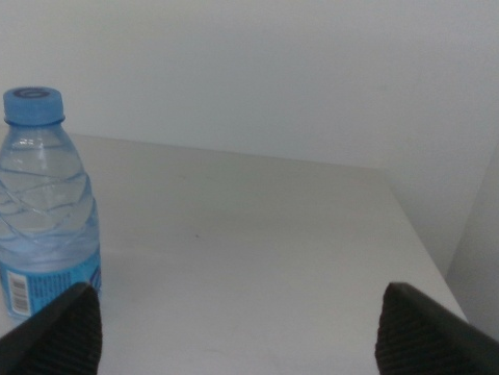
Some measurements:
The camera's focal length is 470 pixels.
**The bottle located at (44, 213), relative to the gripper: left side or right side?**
Left.

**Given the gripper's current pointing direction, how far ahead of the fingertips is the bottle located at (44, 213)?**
Approx. 15.6 cm.

